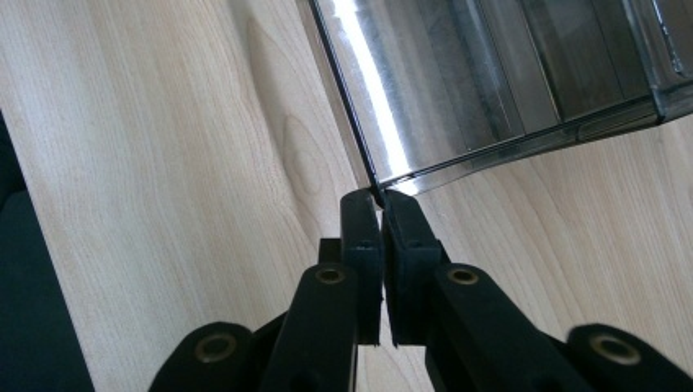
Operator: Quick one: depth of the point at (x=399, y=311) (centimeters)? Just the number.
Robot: 7.8
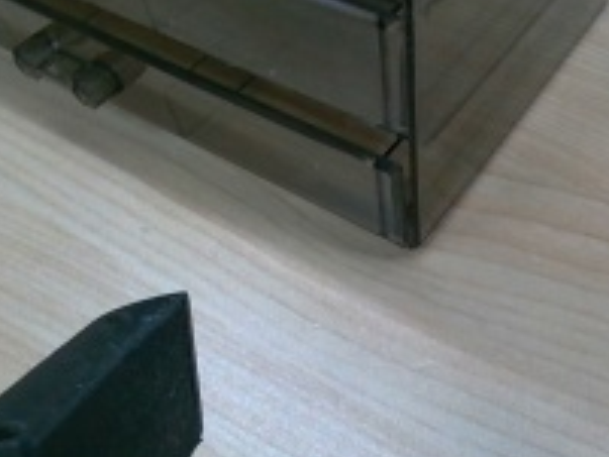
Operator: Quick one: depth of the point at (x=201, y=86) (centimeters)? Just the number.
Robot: 18.3
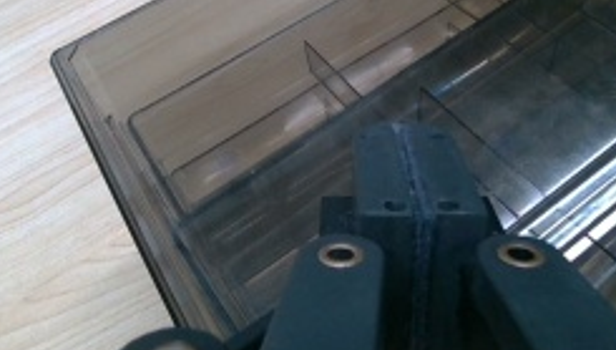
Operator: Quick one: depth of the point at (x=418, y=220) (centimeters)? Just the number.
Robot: 8.3
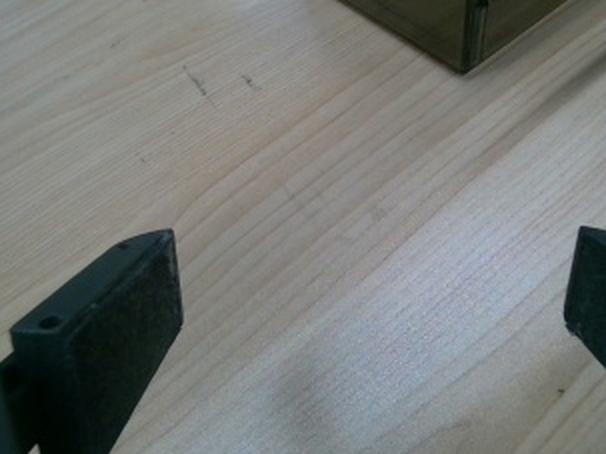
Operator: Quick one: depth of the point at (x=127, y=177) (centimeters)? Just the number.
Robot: 20.2
